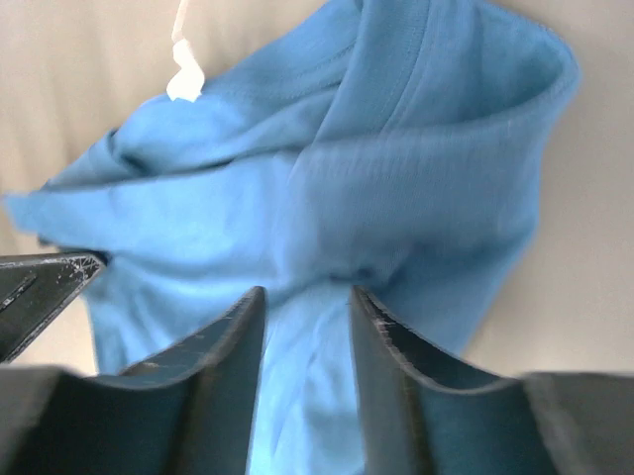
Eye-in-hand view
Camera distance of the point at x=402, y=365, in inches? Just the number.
3.0

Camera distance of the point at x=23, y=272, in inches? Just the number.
8.7

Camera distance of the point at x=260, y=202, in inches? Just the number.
6.5

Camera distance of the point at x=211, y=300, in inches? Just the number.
7.9

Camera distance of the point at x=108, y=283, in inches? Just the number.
9.9

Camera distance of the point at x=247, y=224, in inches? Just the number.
6.8

